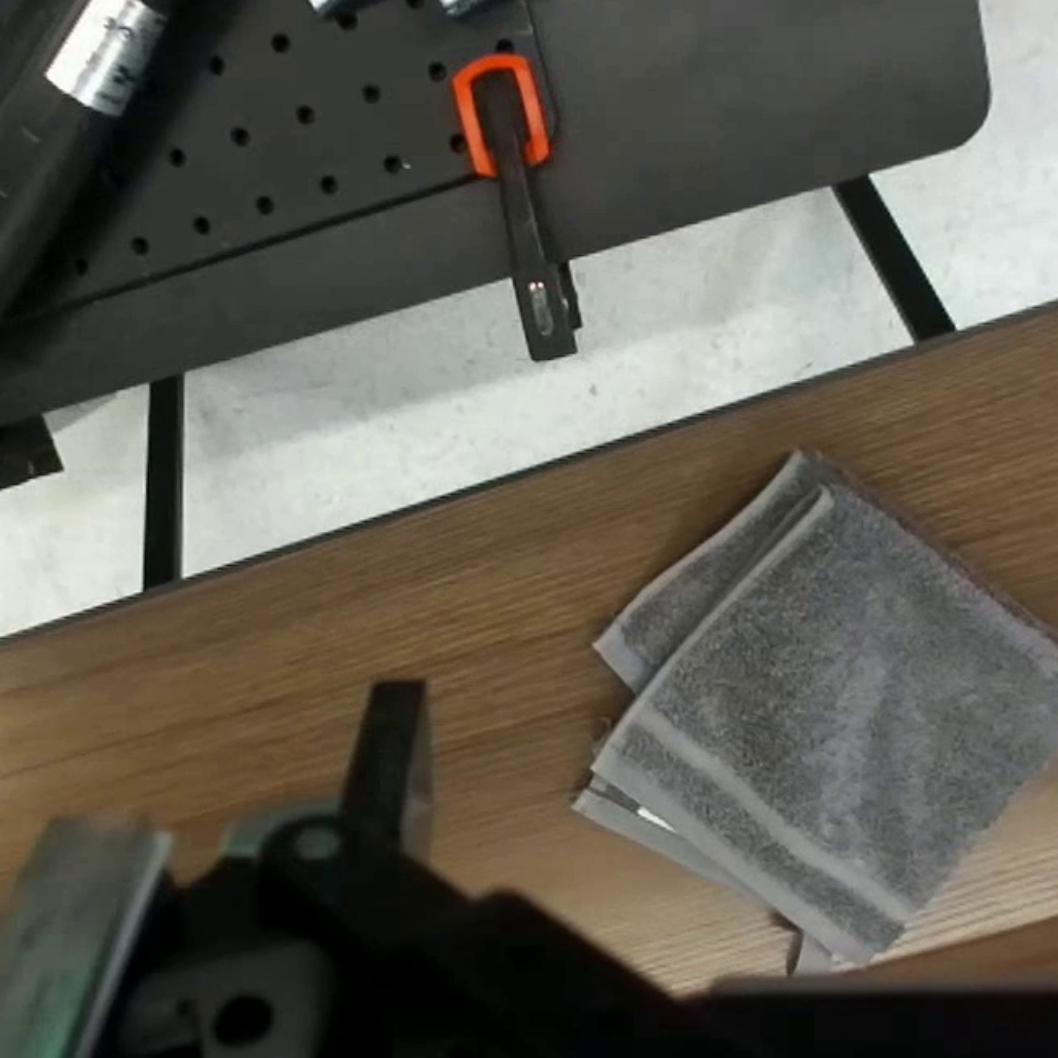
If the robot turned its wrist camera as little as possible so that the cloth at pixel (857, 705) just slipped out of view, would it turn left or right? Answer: left
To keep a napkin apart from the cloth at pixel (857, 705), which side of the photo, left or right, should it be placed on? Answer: left
